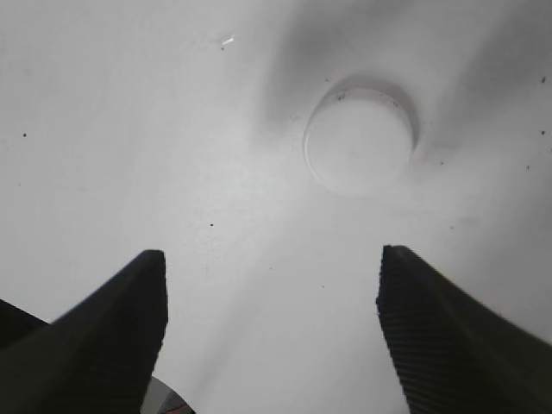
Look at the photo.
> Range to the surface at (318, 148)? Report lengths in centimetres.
17 cm.
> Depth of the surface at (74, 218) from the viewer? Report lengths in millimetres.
222 mm.
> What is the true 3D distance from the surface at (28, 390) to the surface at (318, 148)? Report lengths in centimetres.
12 cm.
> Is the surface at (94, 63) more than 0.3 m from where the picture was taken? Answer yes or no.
No.
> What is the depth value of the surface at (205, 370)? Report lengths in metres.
0.26 m.
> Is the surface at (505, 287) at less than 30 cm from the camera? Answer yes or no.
Yes.
